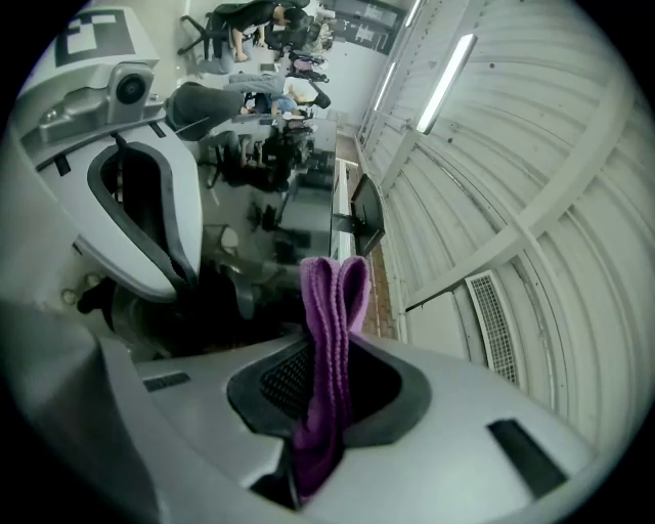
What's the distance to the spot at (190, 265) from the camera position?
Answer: around 0.06 m
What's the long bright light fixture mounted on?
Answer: It's mounted on the white ribbed ceiling.
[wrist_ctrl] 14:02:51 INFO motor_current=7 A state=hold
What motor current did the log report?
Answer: 7 A
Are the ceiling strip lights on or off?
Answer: Switched on
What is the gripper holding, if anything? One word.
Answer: Cloth
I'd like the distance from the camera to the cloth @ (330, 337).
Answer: around 0.09 m
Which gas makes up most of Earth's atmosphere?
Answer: Nitrogen
